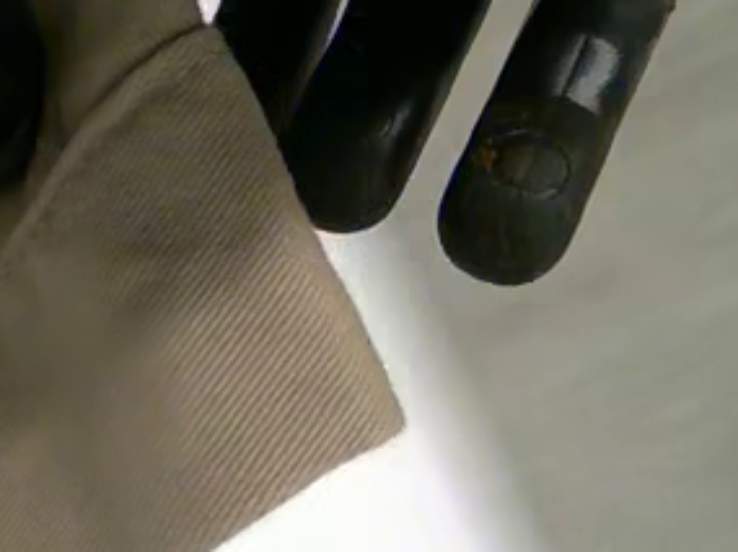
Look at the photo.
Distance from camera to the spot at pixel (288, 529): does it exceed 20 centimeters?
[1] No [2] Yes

[2]

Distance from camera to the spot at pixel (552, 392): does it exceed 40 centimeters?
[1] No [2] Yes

[2]

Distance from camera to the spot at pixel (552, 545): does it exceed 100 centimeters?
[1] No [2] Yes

[1]

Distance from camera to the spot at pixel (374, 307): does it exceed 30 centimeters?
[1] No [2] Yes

[2]

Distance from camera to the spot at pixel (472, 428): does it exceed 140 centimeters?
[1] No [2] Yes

[1]

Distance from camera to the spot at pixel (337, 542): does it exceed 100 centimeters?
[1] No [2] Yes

[1]

